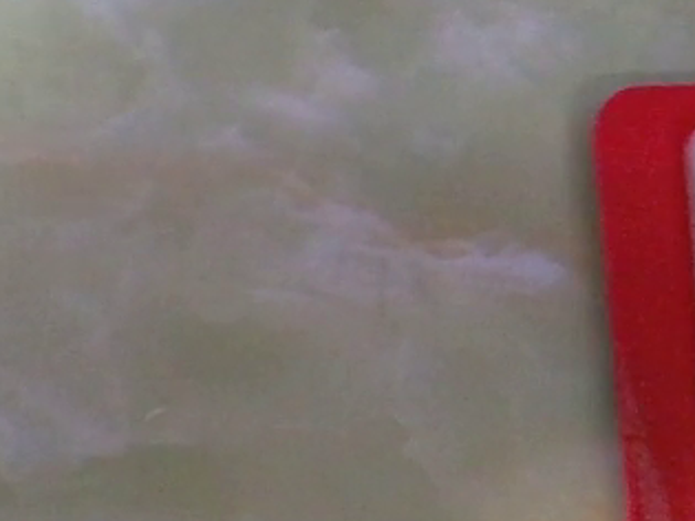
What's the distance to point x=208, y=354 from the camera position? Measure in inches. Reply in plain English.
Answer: Somewhere near 4.3 inches.
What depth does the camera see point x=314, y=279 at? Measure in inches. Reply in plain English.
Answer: It's roughly 4.4 inches from the lens.
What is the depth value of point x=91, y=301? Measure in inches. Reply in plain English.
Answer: Looks like 4.2 inches.
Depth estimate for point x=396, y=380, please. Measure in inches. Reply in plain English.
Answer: It's about 4.5 inches away.
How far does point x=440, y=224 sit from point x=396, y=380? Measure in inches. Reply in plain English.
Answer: I'd say 0.8 inches.
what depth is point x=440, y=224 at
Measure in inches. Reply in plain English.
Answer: It's about 4.5 inches away.
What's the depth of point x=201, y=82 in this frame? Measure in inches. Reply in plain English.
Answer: Its depth is about 4.4 inches.
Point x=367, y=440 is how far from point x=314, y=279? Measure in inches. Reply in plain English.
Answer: Roughly 0.8 inches.
